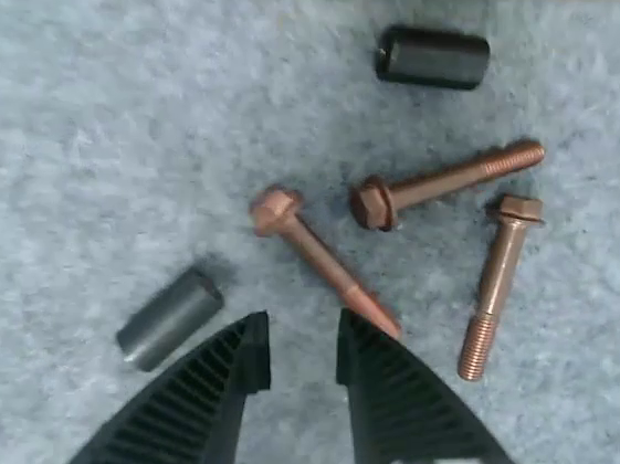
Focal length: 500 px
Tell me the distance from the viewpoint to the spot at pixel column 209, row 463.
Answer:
~3.2 inches.
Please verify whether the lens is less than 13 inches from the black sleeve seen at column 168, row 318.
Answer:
Yes.
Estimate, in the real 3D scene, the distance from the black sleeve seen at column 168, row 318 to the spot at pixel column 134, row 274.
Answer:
~0.9 inches.
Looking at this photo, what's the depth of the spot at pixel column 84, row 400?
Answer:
~6.8 inches.
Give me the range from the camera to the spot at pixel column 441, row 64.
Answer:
~6.6 inches.
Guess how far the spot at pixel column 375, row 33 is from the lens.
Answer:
~7.0 inches.
